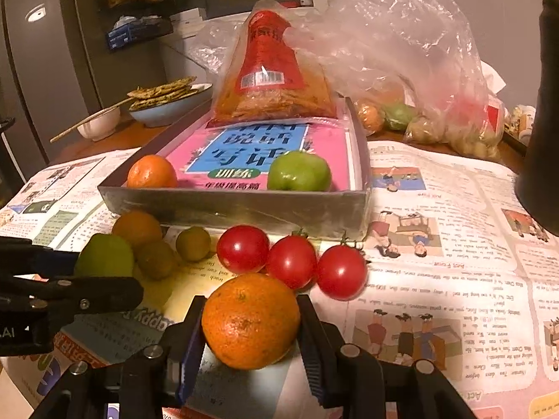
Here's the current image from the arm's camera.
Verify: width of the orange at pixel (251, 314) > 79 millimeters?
no

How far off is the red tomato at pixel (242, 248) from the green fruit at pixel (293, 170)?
60 millimeters

